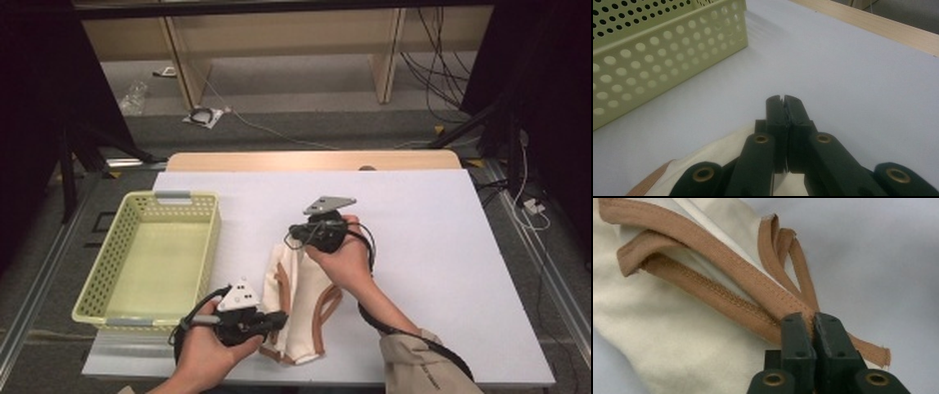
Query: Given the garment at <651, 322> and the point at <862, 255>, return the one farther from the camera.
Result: the point at <862, 255>
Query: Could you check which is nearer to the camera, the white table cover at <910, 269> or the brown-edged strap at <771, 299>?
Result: the brown-edged strap
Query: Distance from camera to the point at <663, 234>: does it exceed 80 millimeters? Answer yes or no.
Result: yes
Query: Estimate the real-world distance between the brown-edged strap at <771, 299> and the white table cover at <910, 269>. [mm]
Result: 174 millimeters
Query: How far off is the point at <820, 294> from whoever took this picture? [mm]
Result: 208 millimeters
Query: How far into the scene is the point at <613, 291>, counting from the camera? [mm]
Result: 170 millimeters
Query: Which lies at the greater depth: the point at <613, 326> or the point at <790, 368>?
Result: the point at <613, 326>
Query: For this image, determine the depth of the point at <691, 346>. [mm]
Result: 154 millimeters
